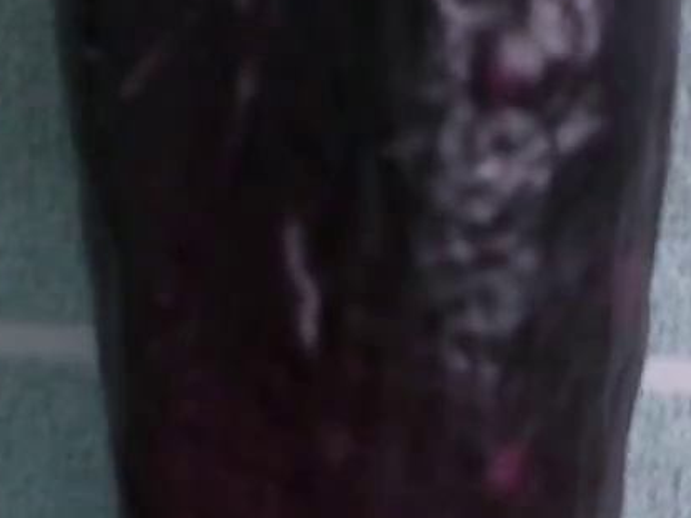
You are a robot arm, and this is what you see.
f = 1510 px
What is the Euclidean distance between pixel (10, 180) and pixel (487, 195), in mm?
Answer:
63 millimetres.
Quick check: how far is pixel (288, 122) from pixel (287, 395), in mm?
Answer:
15 millimetres.
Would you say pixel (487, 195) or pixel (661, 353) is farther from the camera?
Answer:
Pixel (661, 353).
